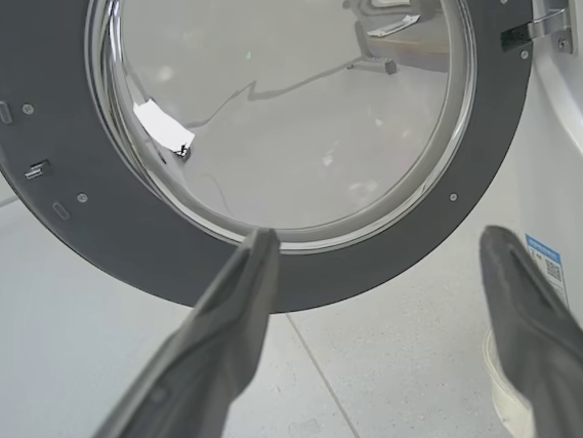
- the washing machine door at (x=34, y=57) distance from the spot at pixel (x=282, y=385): 23.5 inches
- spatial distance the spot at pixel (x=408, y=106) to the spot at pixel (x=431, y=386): 17.0 inches
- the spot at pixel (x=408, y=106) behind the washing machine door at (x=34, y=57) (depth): 2.5 inches
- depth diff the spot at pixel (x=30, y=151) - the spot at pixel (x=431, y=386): -11.8 inches
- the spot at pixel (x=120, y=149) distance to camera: 16.1 inches
